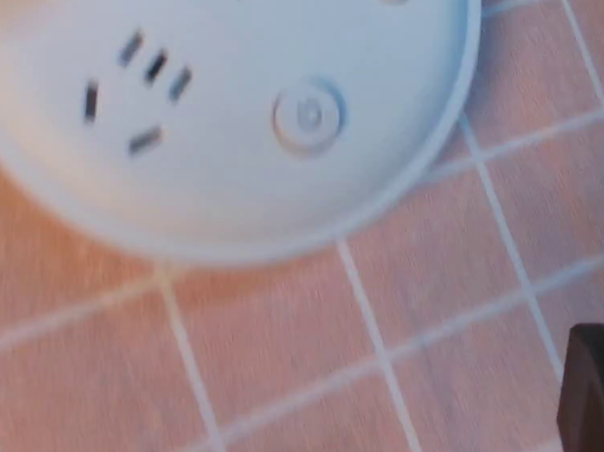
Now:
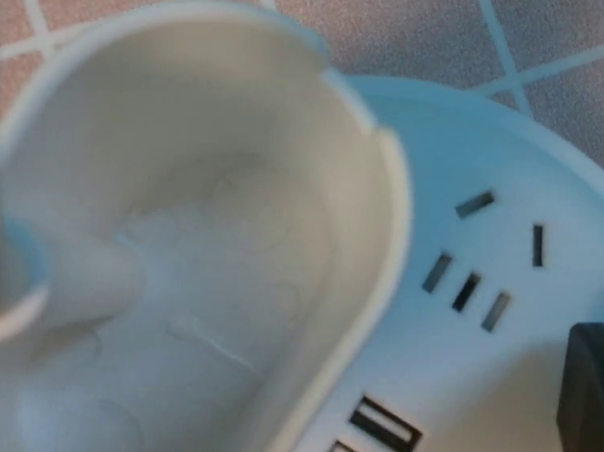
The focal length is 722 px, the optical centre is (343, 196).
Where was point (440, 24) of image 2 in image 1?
out of view
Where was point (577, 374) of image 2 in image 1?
on the gripper
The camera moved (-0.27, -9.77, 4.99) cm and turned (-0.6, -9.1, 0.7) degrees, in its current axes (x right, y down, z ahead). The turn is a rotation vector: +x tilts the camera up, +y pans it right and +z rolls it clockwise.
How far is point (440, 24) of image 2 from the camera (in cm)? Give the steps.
Match in image 1: out of view, so can't triangulate
Estimated depth ≈ 14.7 cm
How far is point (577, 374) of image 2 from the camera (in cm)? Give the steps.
Match in image 1: it moves with the camera, so can't triangulate
Estimated depth ≈ 10.8 cm
